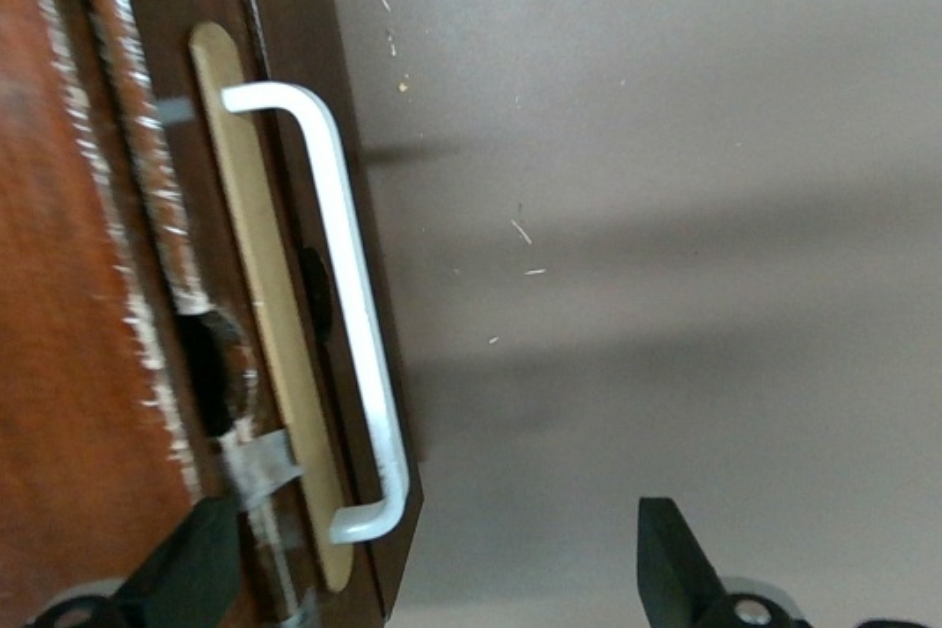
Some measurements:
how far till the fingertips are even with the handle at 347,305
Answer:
About 8.0 cm.
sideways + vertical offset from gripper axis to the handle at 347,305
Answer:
Shift 3.7 cm to the left and 3.9 cm up.
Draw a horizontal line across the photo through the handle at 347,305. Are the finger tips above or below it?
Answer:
In the photo, the finger tips are below the handle at 347,305.
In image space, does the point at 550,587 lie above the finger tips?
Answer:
No.
